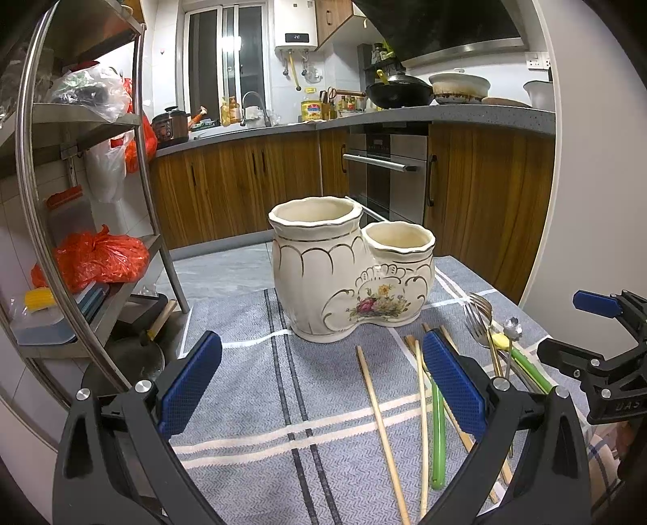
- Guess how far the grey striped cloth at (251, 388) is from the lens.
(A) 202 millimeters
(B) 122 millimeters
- A
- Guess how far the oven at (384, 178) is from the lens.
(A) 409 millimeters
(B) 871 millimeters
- B
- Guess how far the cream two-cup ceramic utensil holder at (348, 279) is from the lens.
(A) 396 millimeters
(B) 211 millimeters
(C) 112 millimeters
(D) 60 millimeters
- B
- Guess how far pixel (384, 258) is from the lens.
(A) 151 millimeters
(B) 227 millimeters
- B
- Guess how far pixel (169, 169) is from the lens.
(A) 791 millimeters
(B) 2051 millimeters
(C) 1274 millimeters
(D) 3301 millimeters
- C
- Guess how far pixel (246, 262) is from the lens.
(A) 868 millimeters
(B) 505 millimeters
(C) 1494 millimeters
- C
